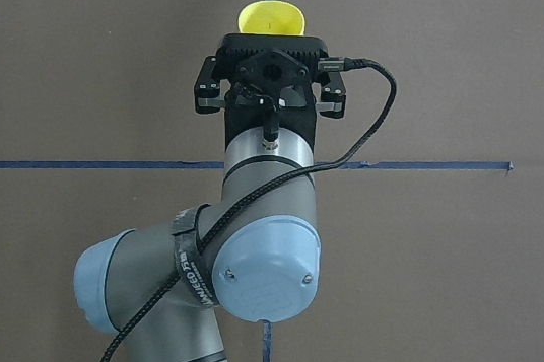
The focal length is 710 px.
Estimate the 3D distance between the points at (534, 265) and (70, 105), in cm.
62.1
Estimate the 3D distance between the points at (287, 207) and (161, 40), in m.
0.547
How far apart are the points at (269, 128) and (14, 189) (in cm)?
46.6
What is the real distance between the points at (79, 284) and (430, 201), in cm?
48.4
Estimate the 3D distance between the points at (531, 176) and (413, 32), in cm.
25.8
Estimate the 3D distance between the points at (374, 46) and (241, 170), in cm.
49.6
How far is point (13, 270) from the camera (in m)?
0.848
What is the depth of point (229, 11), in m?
0.981
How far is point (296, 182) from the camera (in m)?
0.538
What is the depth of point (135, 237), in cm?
54.9
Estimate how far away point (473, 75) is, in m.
0.945
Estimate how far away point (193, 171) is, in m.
0.893
